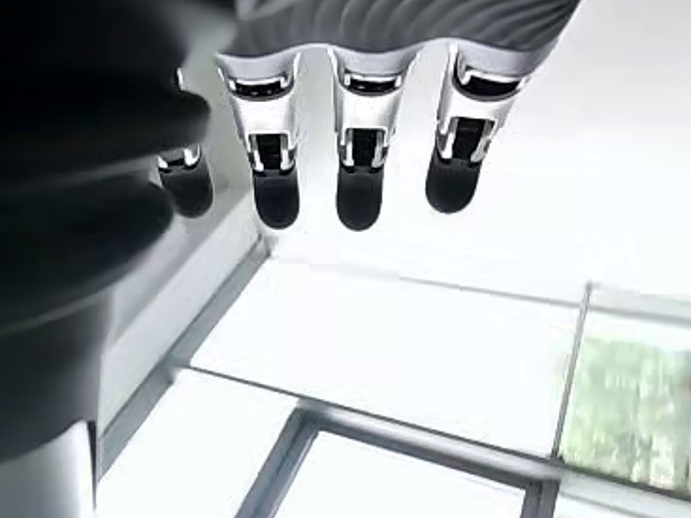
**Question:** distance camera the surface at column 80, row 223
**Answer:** It's roughly 6.3cm from the lens.

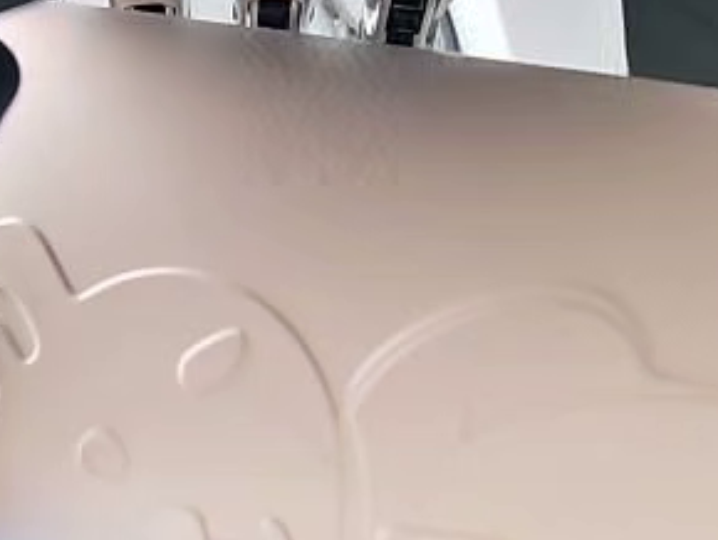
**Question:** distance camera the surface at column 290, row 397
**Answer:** It's roughly 10.1cm from the lens.

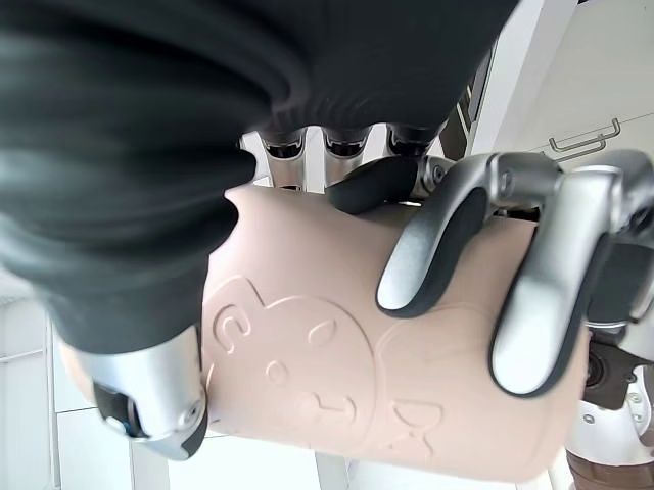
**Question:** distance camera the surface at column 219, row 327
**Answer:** It's roughly 11.1cm from the lens.

